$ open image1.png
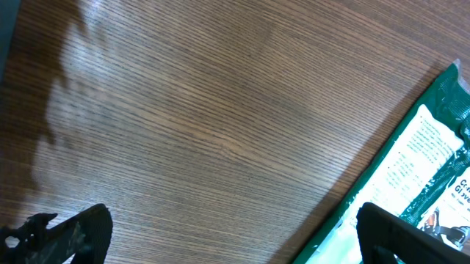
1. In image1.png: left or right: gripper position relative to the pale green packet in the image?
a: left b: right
a
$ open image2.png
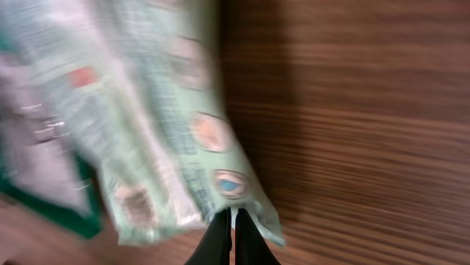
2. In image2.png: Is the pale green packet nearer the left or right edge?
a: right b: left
b
